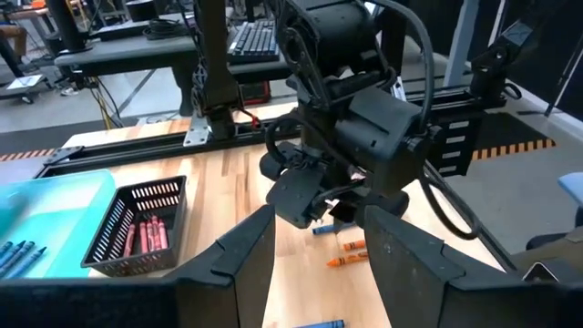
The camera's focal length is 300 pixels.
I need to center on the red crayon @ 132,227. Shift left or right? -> left
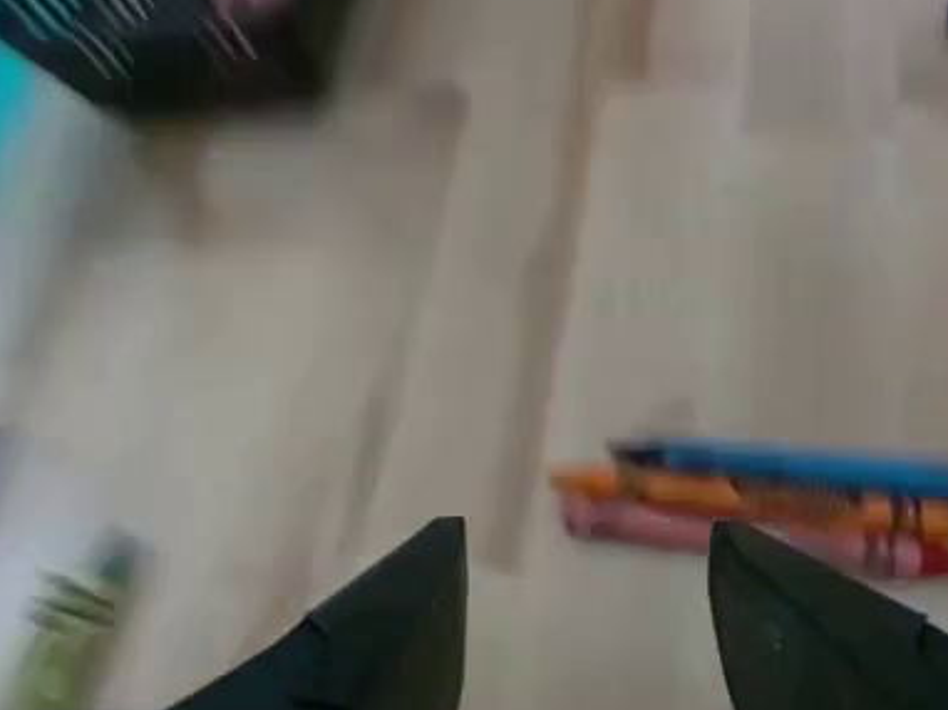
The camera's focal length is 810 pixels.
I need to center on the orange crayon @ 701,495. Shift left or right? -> right
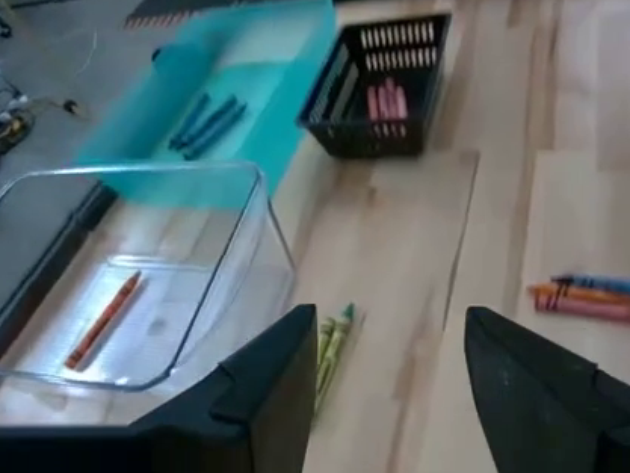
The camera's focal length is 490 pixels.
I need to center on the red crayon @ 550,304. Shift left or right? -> right
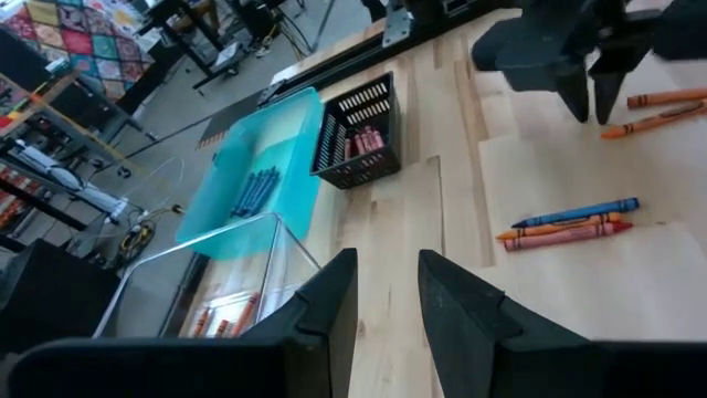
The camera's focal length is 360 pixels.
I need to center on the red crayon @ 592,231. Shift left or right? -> right
